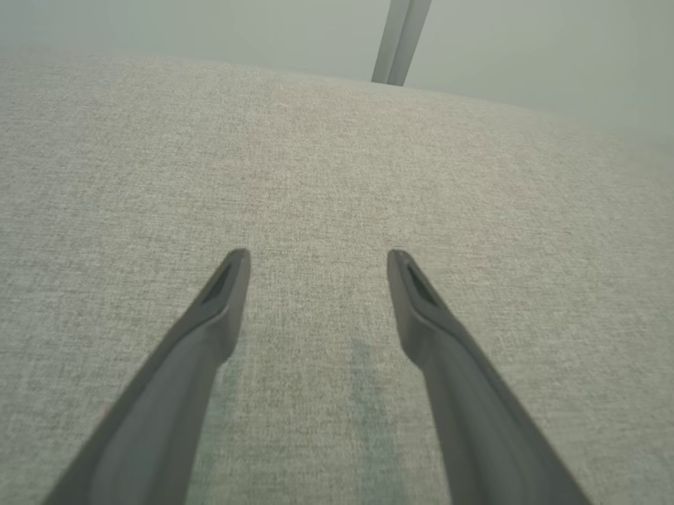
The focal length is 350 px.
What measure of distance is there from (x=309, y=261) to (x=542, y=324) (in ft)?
0.345

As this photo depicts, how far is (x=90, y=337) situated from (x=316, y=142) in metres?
0.166

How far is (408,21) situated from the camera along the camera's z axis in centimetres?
57.7

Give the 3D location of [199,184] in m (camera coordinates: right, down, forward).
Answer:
(-0.071, -0.036, 0.172)

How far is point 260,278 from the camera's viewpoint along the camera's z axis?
0.465ft

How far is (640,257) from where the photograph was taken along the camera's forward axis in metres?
0.202

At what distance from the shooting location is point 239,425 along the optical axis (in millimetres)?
107

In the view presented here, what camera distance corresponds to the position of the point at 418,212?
190mm

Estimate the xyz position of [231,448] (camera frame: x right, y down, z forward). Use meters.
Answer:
(-0.032, 0.060, 0.102)

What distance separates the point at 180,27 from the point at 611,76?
82.4 cm

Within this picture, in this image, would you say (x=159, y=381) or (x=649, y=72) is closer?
(x=159, y=381)

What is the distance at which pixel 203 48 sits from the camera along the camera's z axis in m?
0.560

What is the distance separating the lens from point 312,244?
15.9cm

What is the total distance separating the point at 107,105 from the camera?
20.9 centimetres

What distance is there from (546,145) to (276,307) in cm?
27.1

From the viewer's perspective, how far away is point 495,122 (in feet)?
1.008

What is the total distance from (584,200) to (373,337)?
0.189 meters

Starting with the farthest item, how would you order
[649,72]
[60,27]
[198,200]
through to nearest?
1. [649,72]
2. [60,27]
3. [198,200]

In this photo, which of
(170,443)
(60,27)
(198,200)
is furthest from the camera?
(60,27)

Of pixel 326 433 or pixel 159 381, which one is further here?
pixel 326 433

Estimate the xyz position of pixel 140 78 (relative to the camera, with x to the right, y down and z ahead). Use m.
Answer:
(-0.152, -0.137, 0.247)

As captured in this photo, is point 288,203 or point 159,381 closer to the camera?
point 159,381

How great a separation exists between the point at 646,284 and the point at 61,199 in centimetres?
29.9
